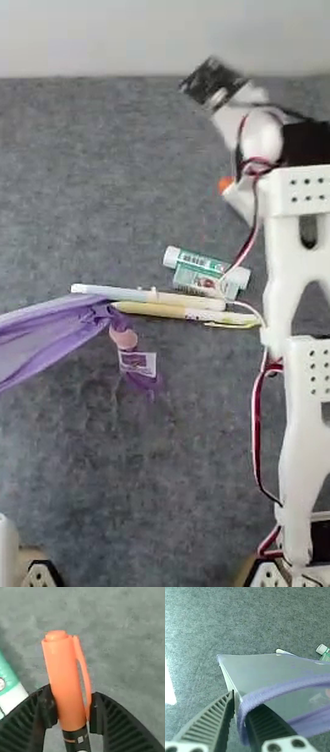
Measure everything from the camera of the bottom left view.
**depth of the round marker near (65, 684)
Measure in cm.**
The depth is 12.4 centimeters.

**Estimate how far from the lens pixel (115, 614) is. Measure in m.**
0.207 meters.

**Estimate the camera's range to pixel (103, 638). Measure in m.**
Estimated at 0.209 meters.

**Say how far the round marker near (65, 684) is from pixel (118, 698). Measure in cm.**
Roughly 10.7 centimeters in a straight line.

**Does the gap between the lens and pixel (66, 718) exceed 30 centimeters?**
no

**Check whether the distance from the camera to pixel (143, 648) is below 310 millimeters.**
yes

